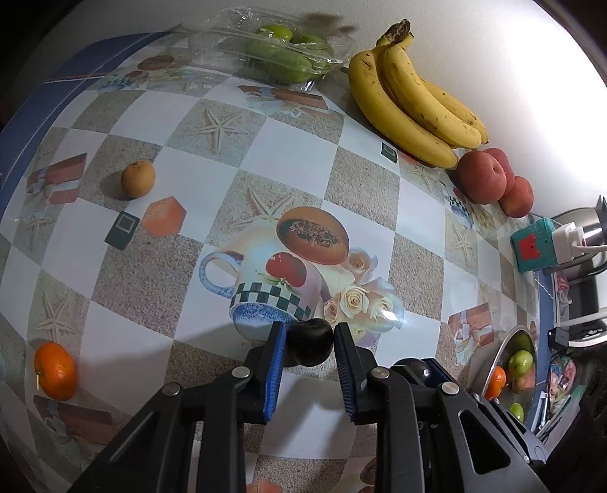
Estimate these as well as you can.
Question: i need the depth for the dark plum located at <311, 347>
Answer: ~5 inches

Question: distance from camera to point <173, 94>?
Answer: ~6 inches

Question: What is the distance between the camera and point <170, 156>?
Answer: ~5 inches

